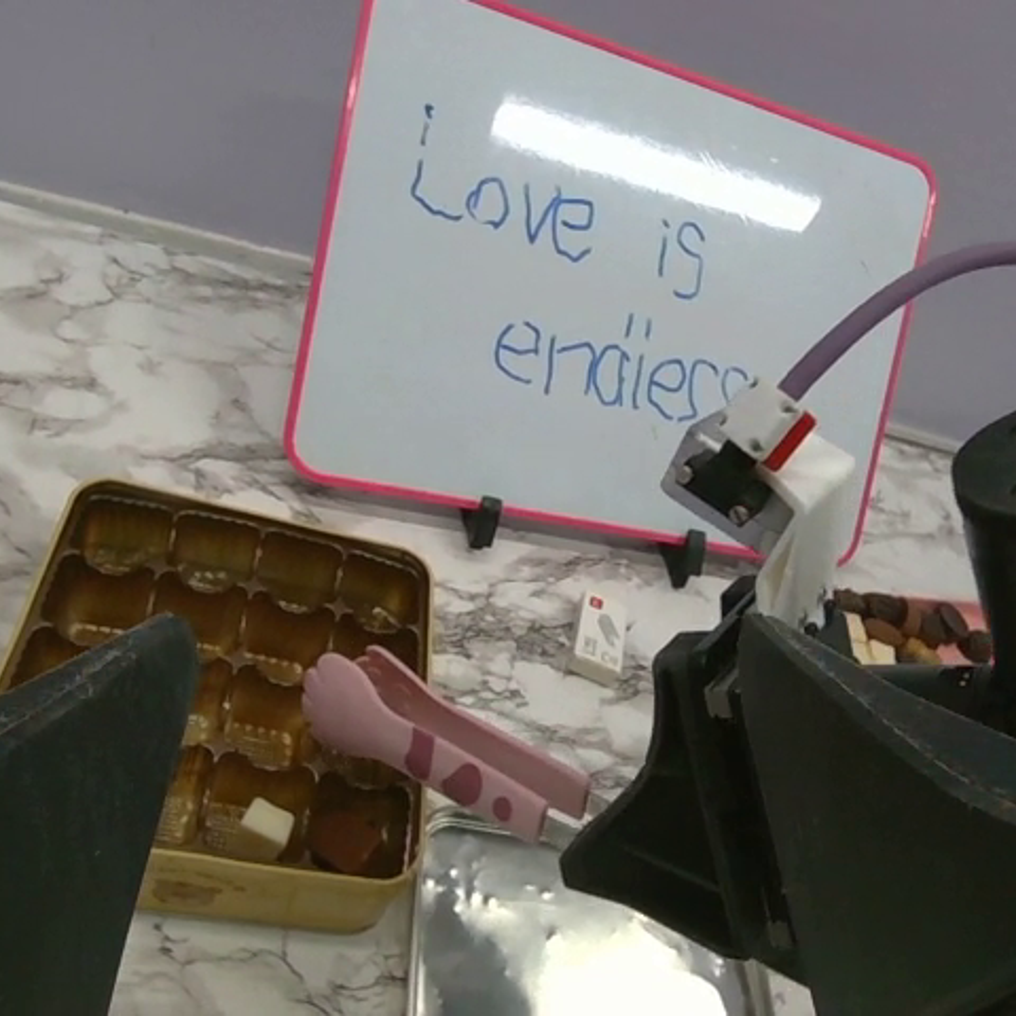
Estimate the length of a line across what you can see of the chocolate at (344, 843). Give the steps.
Physical span ≈ 3.2 cm
Endpoints: (309, 826), (373, 858)
Apparent span = √((373 − 309)² + (858 − 826)²) = 72 px
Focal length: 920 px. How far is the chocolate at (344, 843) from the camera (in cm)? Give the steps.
Depth = focal length × physical span / apparent span = 920 × 3.2 / 72 = 40.9 cm
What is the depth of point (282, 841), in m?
0.377
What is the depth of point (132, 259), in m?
0.646
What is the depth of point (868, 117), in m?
0.695
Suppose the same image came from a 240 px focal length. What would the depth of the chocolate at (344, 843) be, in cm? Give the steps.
Depth = focal length × physical span / apparent span = 240 × 3.2 / 72 = 10.7 cm
